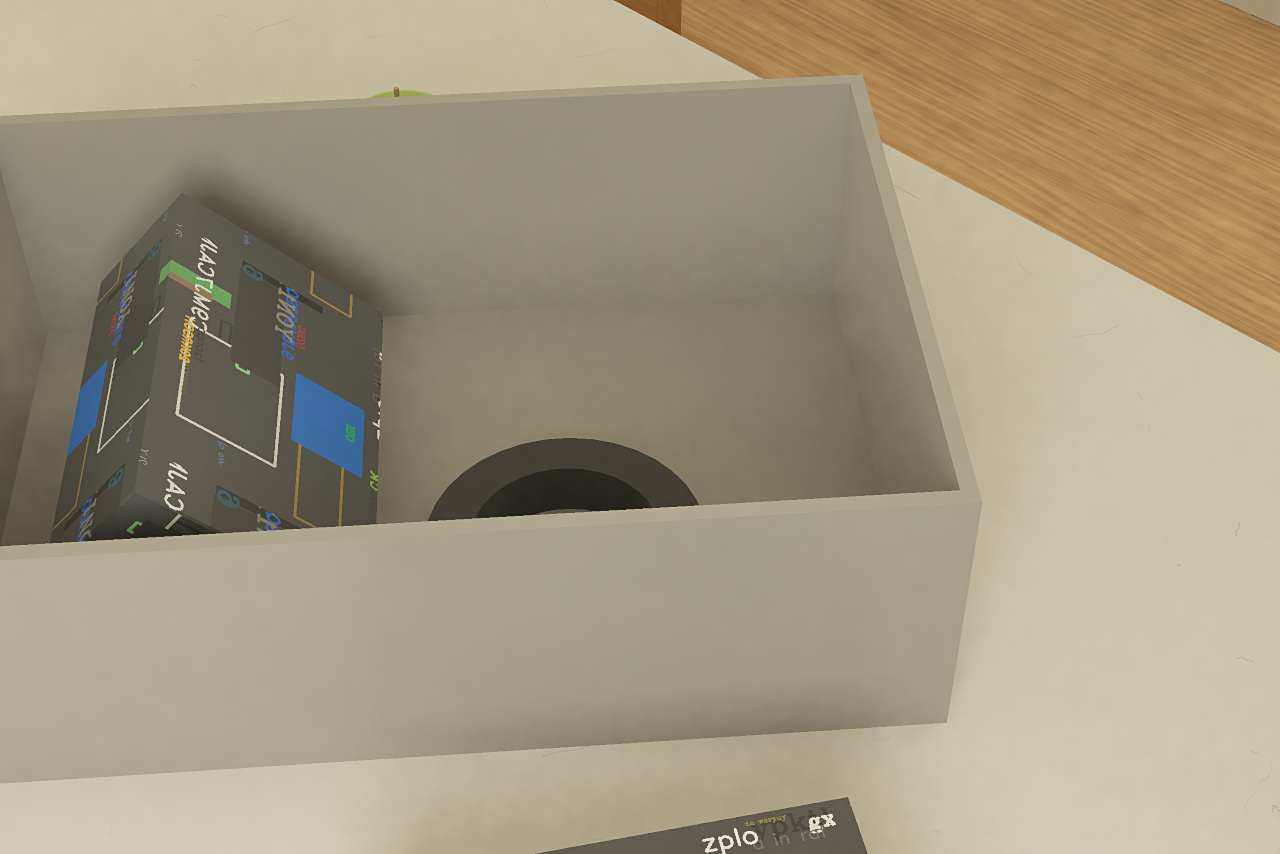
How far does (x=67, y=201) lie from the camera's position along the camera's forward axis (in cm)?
85.7

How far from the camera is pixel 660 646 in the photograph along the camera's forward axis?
70.1 cm

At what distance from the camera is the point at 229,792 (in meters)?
0.72

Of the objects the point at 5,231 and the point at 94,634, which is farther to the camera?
the point at 5,231

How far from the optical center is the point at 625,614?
27.08 inches

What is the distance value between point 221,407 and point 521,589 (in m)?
0.14

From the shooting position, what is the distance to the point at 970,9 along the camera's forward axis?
8.687 feet

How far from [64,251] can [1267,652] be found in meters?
0.54

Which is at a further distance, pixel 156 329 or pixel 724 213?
pixel 724 213

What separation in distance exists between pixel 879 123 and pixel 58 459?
1746 millimetres

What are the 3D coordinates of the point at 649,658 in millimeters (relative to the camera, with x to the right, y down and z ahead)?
(3, 83, 705)

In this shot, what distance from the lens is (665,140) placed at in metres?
0.86

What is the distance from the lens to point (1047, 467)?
2.769 ft

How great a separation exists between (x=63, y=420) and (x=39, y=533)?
2.71 inches

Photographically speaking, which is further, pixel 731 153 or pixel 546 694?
pixel 731 153

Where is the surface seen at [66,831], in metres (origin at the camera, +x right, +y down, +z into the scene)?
(-0.208, 0.147, 0.712)

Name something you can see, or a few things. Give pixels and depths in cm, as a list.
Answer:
- box (221, 393): 73.8 cm

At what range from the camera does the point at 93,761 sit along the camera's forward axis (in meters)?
0.72
